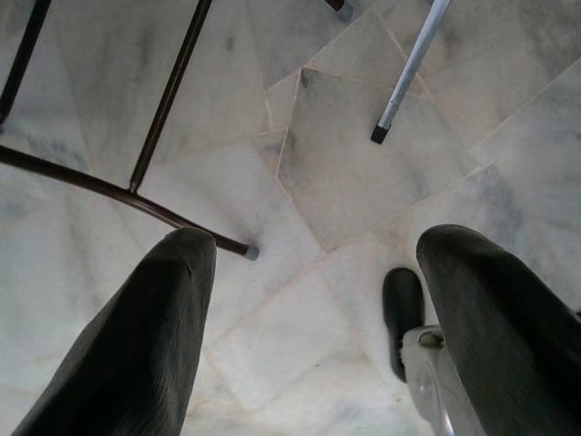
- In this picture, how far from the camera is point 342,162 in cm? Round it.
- I'd estimate 65 centimetres.
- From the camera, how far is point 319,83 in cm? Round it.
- I'd estimate 66 centimetres.
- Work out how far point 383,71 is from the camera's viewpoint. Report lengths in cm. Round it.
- About 65 centimetres.
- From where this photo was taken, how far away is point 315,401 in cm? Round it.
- It's roughly 65 centimetres from the lens.
